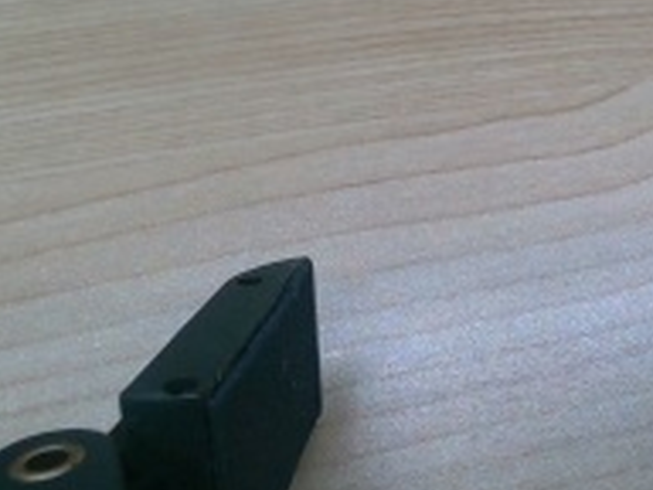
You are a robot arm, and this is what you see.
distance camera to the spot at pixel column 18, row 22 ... 164 mm
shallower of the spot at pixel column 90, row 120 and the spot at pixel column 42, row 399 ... the spot at pixel column 42, row 399
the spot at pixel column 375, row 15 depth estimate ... 151 mm
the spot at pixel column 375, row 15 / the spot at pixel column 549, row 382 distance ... 84 mm
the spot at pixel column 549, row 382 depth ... 107 mm
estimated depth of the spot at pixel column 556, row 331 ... 111 mm
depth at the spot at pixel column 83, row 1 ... 165 mm
